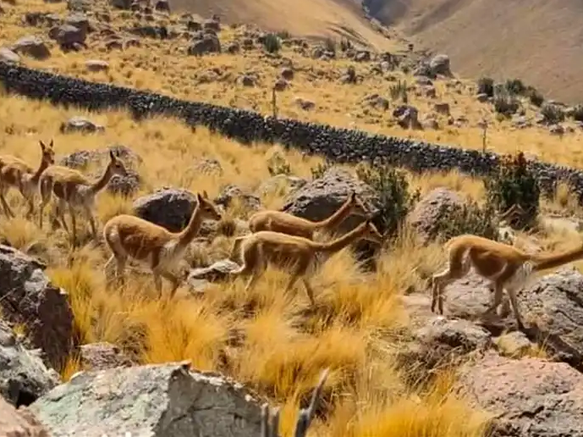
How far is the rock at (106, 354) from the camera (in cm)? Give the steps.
Opposite edges: (80, 361), (131, 357)
Physical size ≈ 31.2 cm
Apparent size = √((131 − 80)² + (361 − 357)²) = 51 px
Focal length ≈ 840 px
Distance from the camera = focal length × physical size ÷ apparent size = 840 × 31.2 ÷ 51 = 513.9 cm
